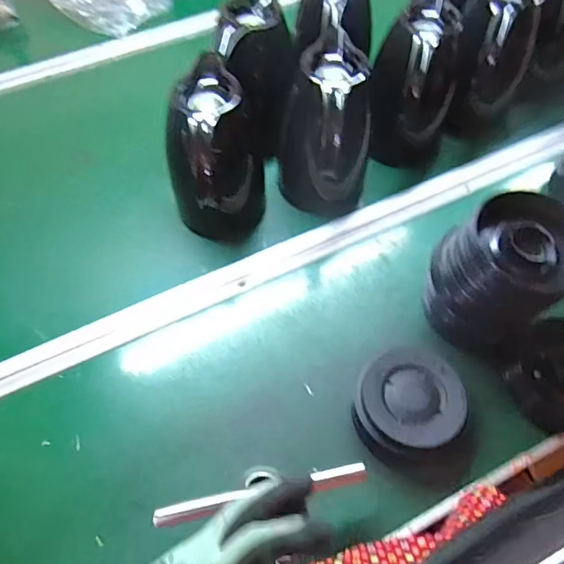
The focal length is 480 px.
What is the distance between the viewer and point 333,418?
55.0 centimetres

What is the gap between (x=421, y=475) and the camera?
1.696 ft

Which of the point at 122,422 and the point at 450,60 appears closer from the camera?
the point at 122,422

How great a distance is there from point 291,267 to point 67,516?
38.8 cm

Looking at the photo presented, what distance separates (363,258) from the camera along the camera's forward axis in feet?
2.213

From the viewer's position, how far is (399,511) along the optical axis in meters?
0.504

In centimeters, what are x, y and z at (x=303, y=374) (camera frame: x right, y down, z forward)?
(2.6, 11.0, 58.0)

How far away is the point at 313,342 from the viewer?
601 millimetres

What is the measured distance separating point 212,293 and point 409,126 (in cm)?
36.1

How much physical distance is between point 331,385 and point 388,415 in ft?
0.267

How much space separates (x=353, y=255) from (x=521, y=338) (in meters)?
0.232

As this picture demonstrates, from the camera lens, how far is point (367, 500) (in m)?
0.509

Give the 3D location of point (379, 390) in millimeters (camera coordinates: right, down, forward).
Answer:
(105, 117, 526)

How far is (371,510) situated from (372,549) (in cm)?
7.9

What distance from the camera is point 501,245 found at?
0.505 metres

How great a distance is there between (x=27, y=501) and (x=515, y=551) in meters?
0.472

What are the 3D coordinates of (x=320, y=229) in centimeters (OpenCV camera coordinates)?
(5.5, -7.4, 69.0)

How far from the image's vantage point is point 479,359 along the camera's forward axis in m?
0.573

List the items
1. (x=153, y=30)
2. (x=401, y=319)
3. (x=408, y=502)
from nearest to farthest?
(x=408, y=502)
(x=401, y=319)
(x=153, y=30)

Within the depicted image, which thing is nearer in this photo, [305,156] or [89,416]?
[89,416]

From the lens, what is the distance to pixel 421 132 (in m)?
0.709

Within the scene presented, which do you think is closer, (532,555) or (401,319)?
(532,555)

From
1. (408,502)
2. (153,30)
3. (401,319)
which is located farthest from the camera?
(153,30)
